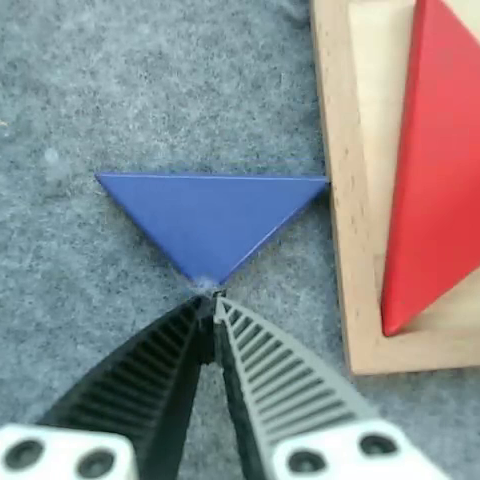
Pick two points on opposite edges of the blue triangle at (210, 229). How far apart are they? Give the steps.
Actual size ~ 2.9 cm
Edge pixels: (210, 280), (212, 176)
Size in pixels = sqrt((212 - 210)**2 + (280 - 176)**2) = 104 px
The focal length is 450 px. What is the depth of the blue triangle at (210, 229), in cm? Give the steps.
Distance = focal length * actual size / size in pixels = 450 * 2.9 / 104 = 12.5 cm
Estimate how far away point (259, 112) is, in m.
0.13
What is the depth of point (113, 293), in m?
0.13
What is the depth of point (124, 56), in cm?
13.0
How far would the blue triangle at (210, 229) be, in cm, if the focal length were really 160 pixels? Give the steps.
Distance = focal length * actual size / size in pixels = 160 * 2.9 / 104 = 4.5 cm
